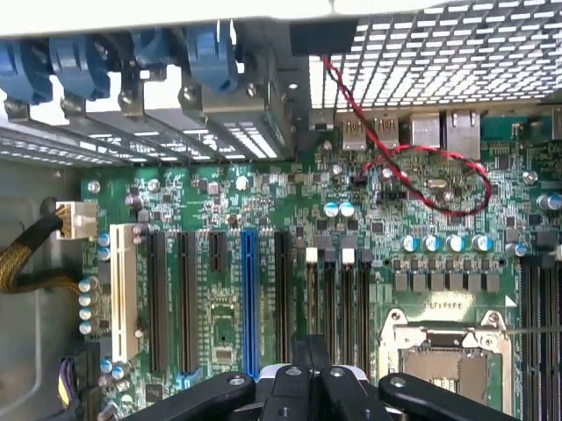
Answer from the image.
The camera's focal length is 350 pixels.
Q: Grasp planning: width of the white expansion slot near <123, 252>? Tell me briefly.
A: Around 1.5 cm, I'd say.
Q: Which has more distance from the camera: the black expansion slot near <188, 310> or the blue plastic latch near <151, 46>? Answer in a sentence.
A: The black expansion slot is more distant.
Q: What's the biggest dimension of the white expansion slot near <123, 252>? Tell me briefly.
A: Somewhere around 8.5 cm.
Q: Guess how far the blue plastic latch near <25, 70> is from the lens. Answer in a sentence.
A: I'd say 10.1 cm.
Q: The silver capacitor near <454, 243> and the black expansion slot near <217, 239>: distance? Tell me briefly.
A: About 14.0 cm, straight-line.
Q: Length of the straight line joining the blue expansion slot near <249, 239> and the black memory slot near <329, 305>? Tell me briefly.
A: Approximately 6.4 cm.
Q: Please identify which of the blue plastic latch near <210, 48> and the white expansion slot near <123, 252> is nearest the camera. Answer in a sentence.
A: I'd say the blue plastic latch.
